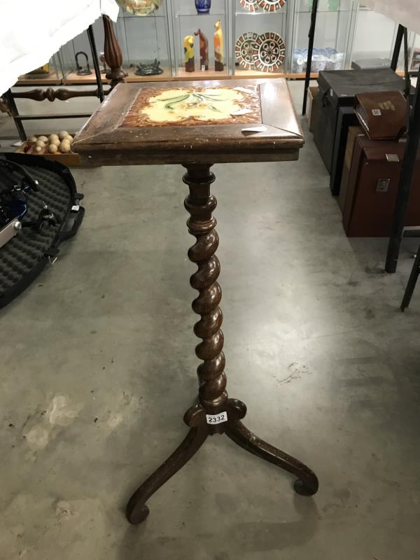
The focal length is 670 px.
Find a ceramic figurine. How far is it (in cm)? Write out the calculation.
Location: (218, 47)
Endpoints: (218, 19), (219, 71)
Span in pixels = √((219 - 218)² + (71 - 19)²) = 52 px
Actual span ≈ 31.2 cm
Depth = focal length × actual span / span in pixels = 670 × 31.2 / 52 = 402.0 cm
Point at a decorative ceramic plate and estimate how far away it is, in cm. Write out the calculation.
Location: (269, 52)
Endpoints: (267, 71), (271, 31)
Span in pixels = √((271 - 267)² + (71 - 31)²) = 40 px
Actual span ≈ 25.1 cm
Depth = focal length × actual span / span in pixels = 670 × 25.1 / 40 = 420.4 cm
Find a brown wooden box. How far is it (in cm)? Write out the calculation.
Location: (348, 164)
Endpoints: (341, 213), (355, 127)
Span in pixels = √((355 - 341)² + (213 - 127)²) = 87 px
Actual span ≈ 33.3 cm
Depth = focal length × actual span / span in pixels = 670 × 33.3 / 87 = 256.4 cm
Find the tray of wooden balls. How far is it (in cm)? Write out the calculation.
Location: (52, 147)
Endpoints: (24, 143), (78, 155)
Span in pixels = √((78 - 24)² + (155 - 143)²) = 55 px
Actual span ≈ 25.2 cm
Depth = focal length × actual span / span in pixels = 670 × 25.2 / 55 = 307.0 cm
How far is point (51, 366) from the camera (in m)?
2.092
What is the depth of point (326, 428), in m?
1.923
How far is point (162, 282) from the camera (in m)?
2.351
